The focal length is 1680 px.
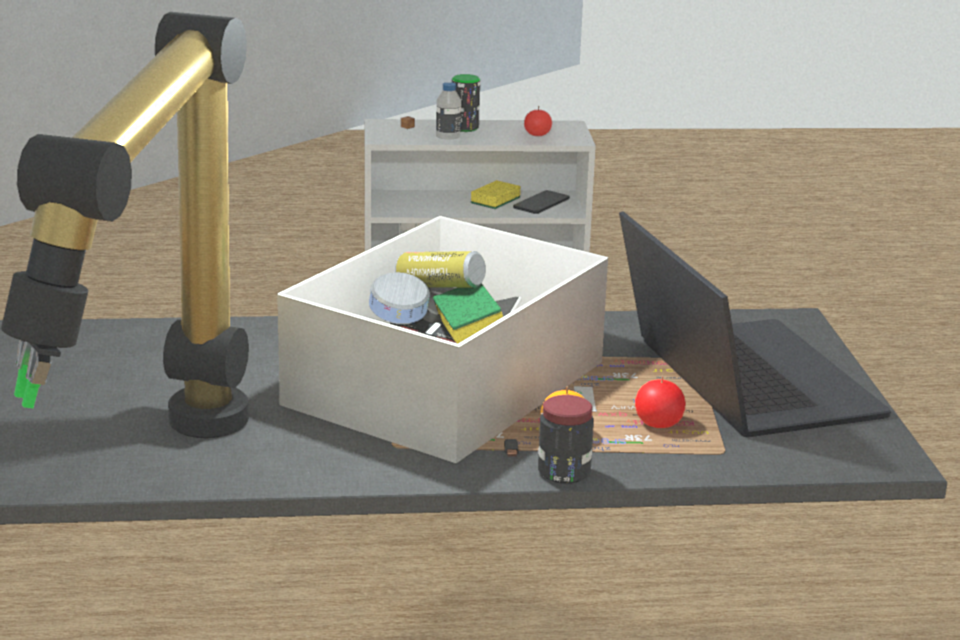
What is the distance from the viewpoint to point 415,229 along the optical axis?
8.449 ft

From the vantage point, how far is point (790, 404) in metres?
2.413

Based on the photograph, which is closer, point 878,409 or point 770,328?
point 878,409

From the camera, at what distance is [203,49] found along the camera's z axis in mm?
2086

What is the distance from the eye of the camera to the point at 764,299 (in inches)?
209.55

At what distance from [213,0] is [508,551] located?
10.012ft

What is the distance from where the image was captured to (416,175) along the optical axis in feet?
13.160

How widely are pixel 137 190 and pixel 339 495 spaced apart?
13.667 ft

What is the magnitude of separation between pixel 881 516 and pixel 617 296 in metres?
1.464

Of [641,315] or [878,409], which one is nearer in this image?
[878,409]

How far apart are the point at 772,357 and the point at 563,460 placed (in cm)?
52.3

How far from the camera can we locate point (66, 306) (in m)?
1.772

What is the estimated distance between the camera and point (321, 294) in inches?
94.60

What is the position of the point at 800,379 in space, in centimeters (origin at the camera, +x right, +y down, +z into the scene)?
(47.4, 8.8, 249.3)

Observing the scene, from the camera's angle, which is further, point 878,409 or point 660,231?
point 660,231

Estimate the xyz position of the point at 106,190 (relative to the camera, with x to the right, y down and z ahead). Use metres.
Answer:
(-0.389, -0.135, 1.755)

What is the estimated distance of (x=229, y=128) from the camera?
6410 millimetres
